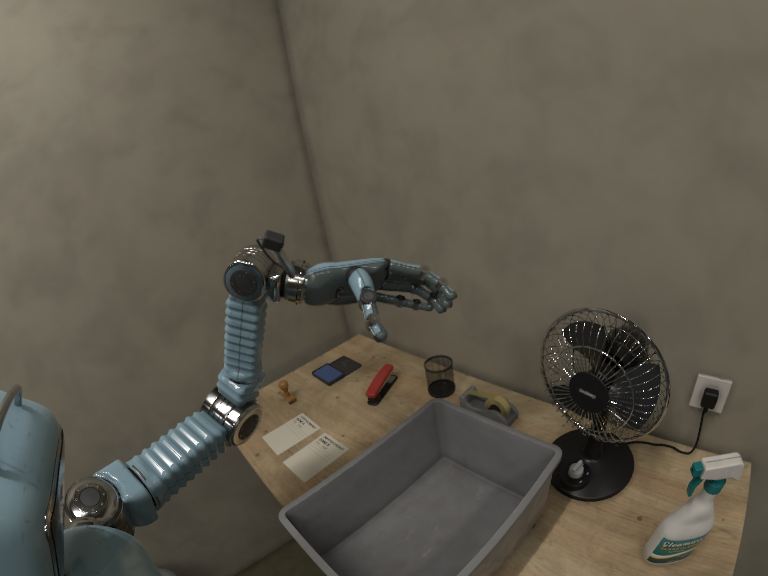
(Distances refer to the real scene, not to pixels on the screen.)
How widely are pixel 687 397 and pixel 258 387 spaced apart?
0.874 m

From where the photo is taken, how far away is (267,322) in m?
1.252

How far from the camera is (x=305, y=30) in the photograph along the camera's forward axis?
0.990 meters

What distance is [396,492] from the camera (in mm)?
677

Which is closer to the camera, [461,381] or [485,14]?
[485,14]

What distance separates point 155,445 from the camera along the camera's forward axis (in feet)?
1.487

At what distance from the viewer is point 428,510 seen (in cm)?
63.6

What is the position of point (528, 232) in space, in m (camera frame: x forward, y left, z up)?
(0.740, -0.317, 0.122)

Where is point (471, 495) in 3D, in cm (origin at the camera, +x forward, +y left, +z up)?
(64.9, -18.2, -43.3)

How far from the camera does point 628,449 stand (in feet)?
2.013

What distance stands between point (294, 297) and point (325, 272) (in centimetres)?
5.5

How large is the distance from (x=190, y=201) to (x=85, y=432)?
33.47 inches

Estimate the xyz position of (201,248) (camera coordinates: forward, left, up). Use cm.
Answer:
(105.2, 58.8, 12.7)

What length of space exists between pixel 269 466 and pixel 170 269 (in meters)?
0.663

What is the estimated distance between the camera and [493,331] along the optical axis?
92.3 centimetres

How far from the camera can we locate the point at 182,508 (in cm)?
106.8

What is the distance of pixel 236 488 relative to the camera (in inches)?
48.31

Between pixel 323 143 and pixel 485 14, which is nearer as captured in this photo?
pixel 485 14

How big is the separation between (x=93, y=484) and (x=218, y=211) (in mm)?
915

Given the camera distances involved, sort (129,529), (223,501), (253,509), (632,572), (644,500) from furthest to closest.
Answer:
(253,509) → (223,501) → (644,500) → (632,572) → (129,529)

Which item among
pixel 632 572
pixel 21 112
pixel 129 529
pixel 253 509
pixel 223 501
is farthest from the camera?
pixel 253 509

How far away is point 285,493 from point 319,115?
1.141 meters

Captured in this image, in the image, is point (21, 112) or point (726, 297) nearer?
point (726, 297)
